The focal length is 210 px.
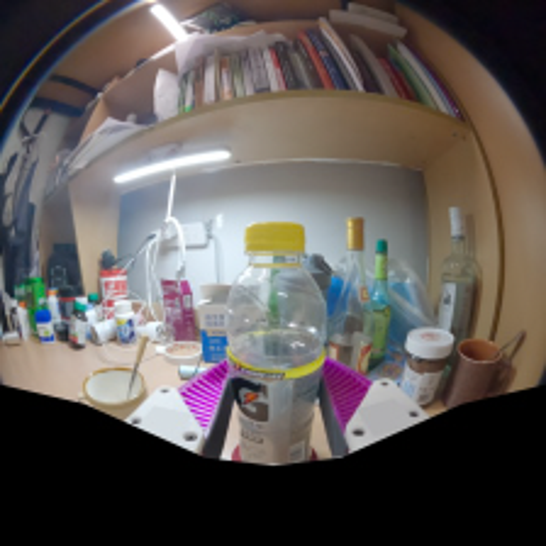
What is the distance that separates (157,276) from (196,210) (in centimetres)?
27.7

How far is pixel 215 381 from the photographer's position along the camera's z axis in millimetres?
105

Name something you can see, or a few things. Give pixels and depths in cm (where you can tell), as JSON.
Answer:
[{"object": "lidded jar", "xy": [430, 364], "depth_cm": 20.8}, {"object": "small glass bowl", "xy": [115, 383]}, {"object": "brown mug", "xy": [478, 366]}, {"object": "clear plastic bottle", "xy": [276, 342]}, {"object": "glowing strip light", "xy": [171, 166]}, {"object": "tabletop", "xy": [62, 379]}]

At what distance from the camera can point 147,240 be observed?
606 millimetres

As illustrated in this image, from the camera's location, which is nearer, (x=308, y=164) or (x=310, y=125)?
(x=310, y=125)

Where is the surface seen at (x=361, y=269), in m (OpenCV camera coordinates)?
(0.142, -0.004, 0.326)

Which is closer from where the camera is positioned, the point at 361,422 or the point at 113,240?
the point at 361,422

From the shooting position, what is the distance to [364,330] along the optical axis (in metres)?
0.319

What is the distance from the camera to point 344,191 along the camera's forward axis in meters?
0.590

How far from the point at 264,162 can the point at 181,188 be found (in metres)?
0.365

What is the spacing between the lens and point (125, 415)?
0.147m

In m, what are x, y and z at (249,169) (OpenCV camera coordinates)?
(-0.080, -0.333, 0.635)

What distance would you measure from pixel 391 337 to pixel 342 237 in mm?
334

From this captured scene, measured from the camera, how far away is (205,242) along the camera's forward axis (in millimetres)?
672

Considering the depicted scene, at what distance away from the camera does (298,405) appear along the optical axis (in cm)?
9.8

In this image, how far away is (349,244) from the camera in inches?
12.51

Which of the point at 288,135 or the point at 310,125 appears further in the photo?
the point at 288,135

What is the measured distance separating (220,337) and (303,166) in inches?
21.25
